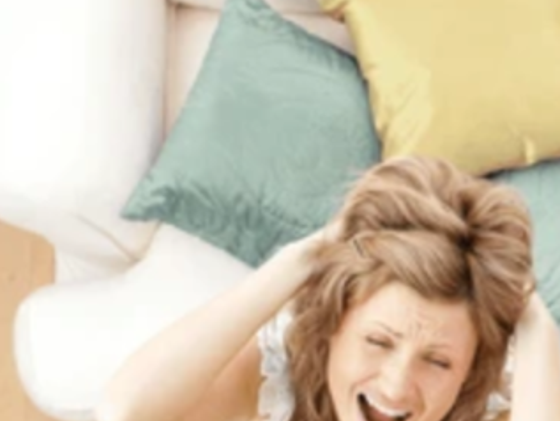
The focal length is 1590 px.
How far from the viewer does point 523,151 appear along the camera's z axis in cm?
221

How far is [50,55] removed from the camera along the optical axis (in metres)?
2.31

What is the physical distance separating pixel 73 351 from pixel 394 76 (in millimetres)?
604

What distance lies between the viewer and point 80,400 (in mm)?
2333

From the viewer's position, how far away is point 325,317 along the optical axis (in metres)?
1.60

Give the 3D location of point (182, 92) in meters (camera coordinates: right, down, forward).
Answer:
(-0.15, -0.18, 2.48)

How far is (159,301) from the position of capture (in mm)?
2321

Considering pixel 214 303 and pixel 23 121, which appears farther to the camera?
pixel 23 121

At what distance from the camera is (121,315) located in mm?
2325

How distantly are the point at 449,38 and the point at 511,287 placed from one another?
78 cm

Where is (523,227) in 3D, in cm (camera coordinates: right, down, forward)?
(24, 2, 154)

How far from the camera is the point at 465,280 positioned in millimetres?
1519

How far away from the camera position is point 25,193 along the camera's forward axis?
2.27 meters

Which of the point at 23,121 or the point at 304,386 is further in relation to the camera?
the point at 23,121

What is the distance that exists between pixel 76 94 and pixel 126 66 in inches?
3.7

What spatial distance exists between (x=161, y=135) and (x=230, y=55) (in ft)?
0.68

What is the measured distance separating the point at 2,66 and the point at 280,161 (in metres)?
0.42

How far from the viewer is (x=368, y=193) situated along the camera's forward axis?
5.09 feet

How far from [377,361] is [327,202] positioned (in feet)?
2.26

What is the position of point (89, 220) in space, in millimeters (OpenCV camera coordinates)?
(-269, 15, 2310)

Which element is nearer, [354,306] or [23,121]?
[354,306]
